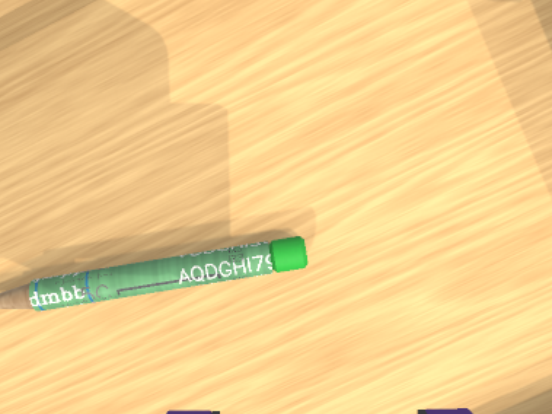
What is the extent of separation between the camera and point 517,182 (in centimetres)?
17.6

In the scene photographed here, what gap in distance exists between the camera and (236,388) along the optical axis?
7.14 inches

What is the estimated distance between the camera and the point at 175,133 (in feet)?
0.57

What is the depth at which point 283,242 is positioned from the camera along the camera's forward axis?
0.17 meters

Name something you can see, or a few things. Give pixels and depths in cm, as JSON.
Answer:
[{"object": "tray", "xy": [236, 110], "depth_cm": 17.2}, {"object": "pen", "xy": [152, 276], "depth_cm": 16.9}]

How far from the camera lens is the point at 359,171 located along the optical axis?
17.5 centimetres

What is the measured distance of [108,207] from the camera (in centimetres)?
17.5

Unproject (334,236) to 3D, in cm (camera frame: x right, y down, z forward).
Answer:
(1.5, 0.8, 17.7)

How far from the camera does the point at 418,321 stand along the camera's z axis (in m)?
0.18

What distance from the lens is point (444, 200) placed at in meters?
0.18

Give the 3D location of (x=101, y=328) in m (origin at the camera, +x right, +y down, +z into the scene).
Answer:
(-0.047, 0.033, 0.179)
